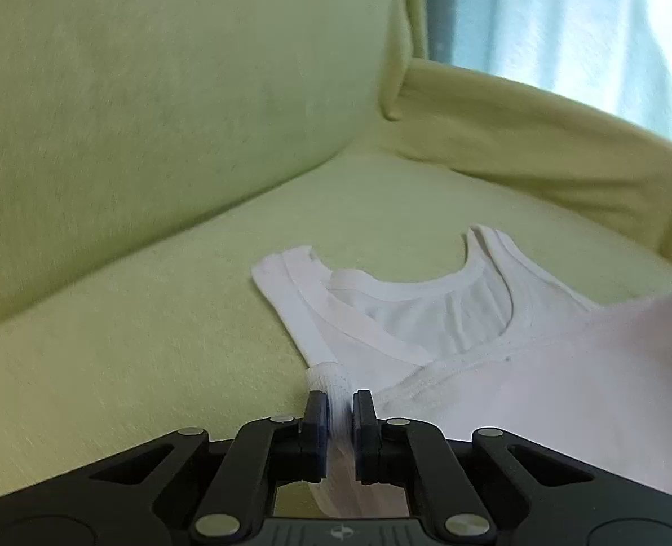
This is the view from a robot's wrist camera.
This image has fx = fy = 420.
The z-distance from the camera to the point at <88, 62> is 7.8 inches.
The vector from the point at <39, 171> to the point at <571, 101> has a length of 26.3 inches.
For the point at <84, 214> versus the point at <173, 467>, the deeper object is the point at <84, 214>.
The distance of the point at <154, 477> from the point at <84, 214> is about 9.2 inches.
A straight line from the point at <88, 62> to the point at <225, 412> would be 8.8 inches long.
